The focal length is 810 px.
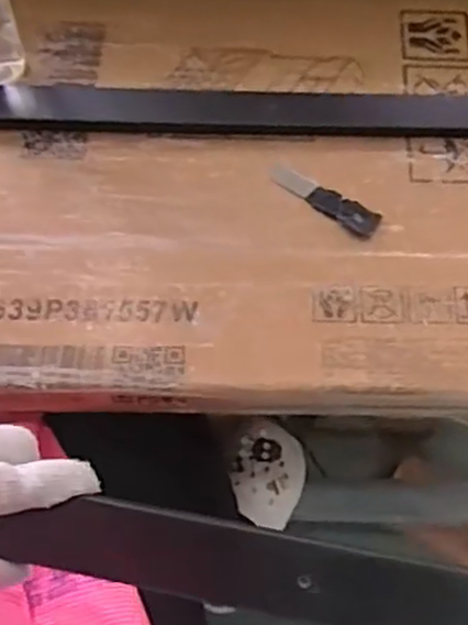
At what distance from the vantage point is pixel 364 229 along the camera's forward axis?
2.025 feet

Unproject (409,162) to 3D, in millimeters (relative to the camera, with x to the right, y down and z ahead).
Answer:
(141, -120, 641)

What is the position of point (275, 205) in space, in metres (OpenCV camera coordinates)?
(0.033, -0.082, 0.623)

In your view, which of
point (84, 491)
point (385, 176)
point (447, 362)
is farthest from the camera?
point (385, 176)

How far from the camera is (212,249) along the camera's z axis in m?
0.610

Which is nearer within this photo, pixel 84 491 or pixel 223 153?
pixel 84 491

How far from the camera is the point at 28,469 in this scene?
0.386 metres

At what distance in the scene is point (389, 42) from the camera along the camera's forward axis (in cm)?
69.1

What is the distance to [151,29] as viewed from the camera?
698 millimetres

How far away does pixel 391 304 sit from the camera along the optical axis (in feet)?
1.937

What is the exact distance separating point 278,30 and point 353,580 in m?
0.492

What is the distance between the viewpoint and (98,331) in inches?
23.01

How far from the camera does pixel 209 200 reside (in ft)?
2.072

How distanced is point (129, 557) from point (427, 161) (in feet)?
1.324

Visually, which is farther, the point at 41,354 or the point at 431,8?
the point at 431,8

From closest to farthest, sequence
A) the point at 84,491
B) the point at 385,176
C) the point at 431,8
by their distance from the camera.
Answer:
the point at 84,491
the point at 385,176
the point at 431,8

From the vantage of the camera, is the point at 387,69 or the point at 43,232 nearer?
the point at 43,232

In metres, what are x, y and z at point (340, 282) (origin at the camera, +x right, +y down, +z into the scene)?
(0.079, -0.022, 0.595)

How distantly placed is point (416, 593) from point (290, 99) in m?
0.430

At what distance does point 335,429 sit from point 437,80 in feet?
2.347

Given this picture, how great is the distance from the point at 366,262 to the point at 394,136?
116 millimetres

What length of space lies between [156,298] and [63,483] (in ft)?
0.740

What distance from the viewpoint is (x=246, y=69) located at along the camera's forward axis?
682 mm
